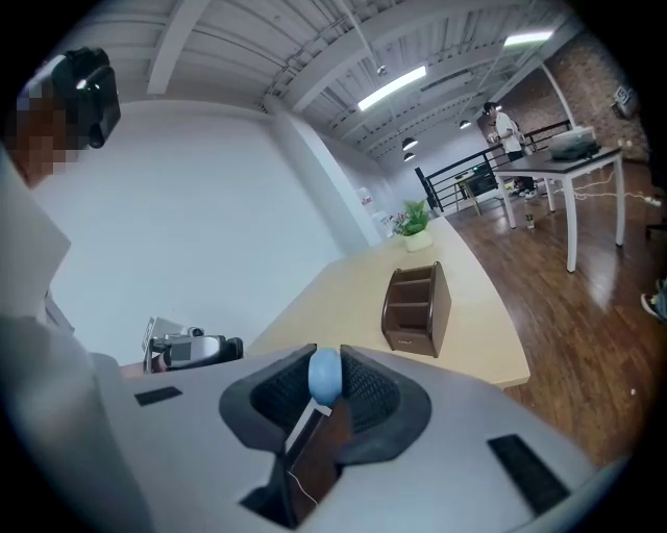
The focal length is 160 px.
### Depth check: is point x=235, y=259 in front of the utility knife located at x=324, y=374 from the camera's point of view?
no

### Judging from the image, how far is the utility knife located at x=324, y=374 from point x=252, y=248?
948 millimeters

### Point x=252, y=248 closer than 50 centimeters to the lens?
no

